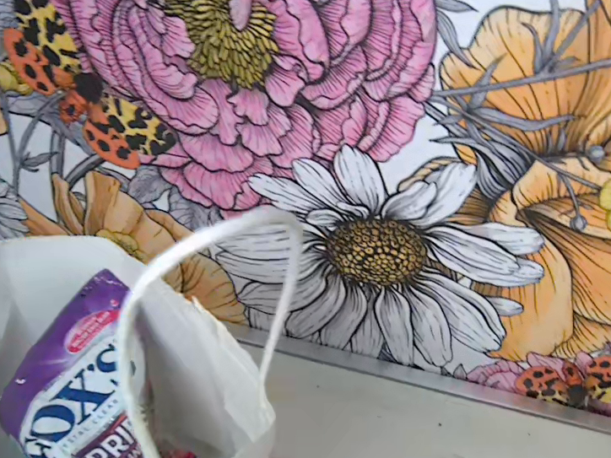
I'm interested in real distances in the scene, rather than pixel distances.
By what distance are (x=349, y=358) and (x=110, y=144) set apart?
310 millimetres

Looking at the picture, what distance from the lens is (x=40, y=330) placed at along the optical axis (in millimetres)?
370

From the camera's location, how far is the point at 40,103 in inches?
25.22

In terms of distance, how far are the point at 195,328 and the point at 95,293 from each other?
7.0 centimetres

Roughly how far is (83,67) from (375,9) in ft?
0.901

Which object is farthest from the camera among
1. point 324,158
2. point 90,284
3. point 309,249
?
point 309,249

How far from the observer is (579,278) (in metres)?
0.516

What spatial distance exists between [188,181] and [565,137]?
36.7 cm

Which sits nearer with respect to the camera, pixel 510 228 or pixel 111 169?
pixel 510 228

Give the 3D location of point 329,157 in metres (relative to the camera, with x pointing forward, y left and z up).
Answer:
(0.555, -0.028, 0.059)

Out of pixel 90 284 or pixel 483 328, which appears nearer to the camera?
pixel 90 284

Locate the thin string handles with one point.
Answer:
(209, 238)

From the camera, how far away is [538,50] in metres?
0.439

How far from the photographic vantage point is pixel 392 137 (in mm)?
520

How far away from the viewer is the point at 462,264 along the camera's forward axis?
1.824 feet

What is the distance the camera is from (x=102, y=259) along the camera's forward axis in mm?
353

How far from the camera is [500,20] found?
0.441 meters

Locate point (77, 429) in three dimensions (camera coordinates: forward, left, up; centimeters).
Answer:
(31.4, 10.7, -9.5)
